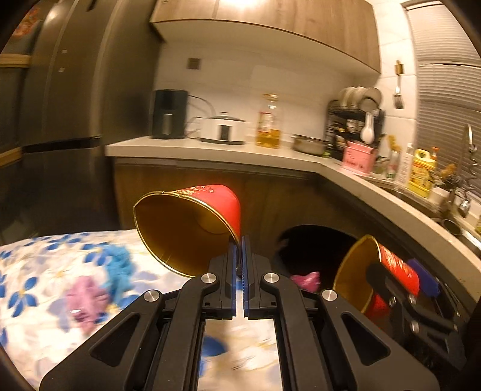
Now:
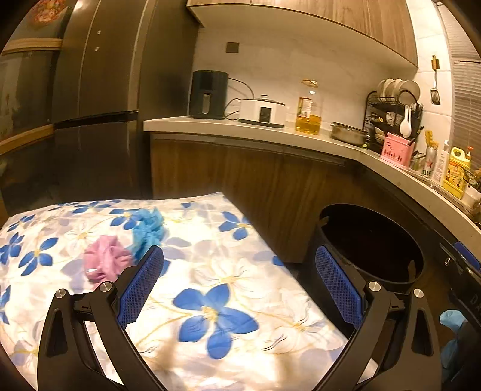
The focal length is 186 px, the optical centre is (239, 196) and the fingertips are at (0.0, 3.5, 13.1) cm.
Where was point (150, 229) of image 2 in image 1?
[120, 265]
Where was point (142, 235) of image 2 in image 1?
[114, 272]
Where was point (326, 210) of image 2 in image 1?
[285, 232]
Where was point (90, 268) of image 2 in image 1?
[74, 309]
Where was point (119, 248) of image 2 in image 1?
[96, 287]
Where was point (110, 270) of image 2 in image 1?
[91, 310]
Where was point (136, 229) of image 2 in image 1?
[108, 267]
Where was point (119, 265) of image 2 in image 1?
[98, 304]
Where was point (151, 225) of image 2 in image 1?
[121, 261]
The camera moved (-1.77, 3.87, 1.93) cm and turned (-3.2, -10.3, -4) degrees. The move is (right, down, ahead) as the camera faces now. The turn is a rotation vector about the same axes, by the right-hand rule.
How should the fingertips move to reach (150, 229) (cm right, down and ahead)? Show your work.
Same point in image 1: (120, 265)
Lens distortion: too large to triangulate
Depth: about 28.0 cm
Right of the camera: about -14.8 cm
Down from the camera: about 5.4 cm
Offset = (right, down, depth) - fingertips = (-14.8, 5.4, 28.0) - (0.0, 3.5, 13.1) = (-14.8, 1.9, 14.9) cm
Between the fingers? no
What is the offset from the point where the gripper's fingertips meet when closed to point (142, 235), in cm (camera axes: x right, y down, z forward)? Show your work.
Same point in image 1: (114, 272)
Lens distortion: too large to triangulate
Depth: about 25.8 cm
Right of the camera: about -15.2 cm
Down from the camera: about 6.0 cm
Offset = (right, down, depth) - fingertips = (-15.2, 6.0, 25.8) - (0.0, 3.5, 13.1) = (-15.2, 2.5, 12.7) cm
Between the fingers? no
